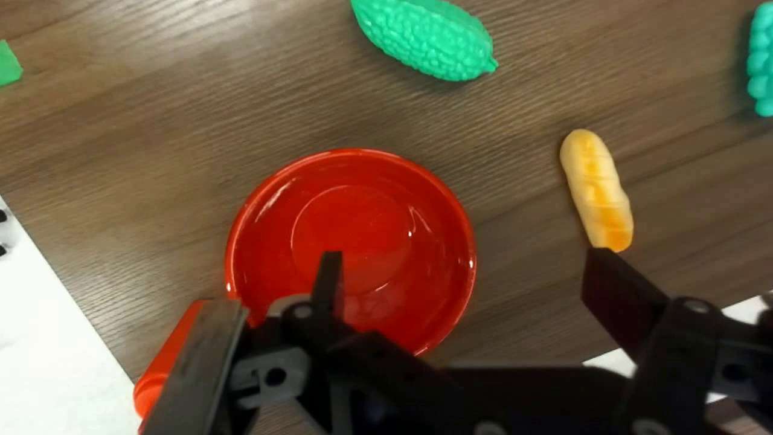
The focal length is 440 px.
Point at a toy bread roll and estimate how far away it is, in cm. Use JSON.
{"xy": [598, 193], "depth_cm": 32.1}
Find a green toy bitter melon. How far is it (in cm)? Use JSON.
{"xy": [429, 38], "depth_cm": 26.1}
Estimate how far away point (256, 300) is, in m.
0.312
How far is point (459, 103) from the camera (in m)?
0.315
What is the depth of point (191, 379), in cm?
8.9
